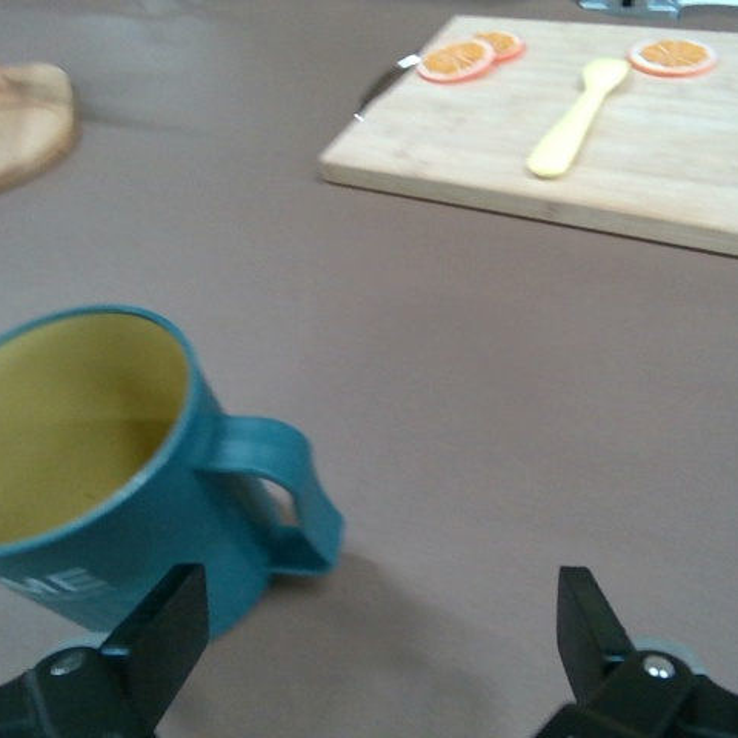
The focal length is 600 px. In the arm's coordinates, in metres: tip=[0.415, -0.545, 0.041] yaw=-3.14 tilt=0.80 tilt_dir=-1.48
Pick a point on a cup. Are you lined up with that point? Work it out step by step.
Cup: at (88, 468)
Going straight down, the gripper lands at: (404, 654)
Gap right in the picture ≈ -0.116 m
Gap up in the picture ≈ 0.060 m
Picture right, in the arm's axes = (cos(yaw), sin(yaw)) = (cos(-3.14), sin(-3.14)) = (-1.000, -0.002)
Picture up, in the arm's axes = (-sin(yaw), cos(yaw)) = (0.002, -1.000)
Move = gap right × picture right + gap up × picture up = -0.116 × (-1.000, -0.002) + 0.060 × (0.002, -1.000) = (0.116, -0.060) m
New position = tip + move = (0.415, -0.545) + (0.116, -0.060) = (0.531, -0.605) m
Distance to move = √(0.116² + (-0.060)²) = 0.131 m
Lined up (within 0.02 m)? 0.131 ≥ 0.02, so no
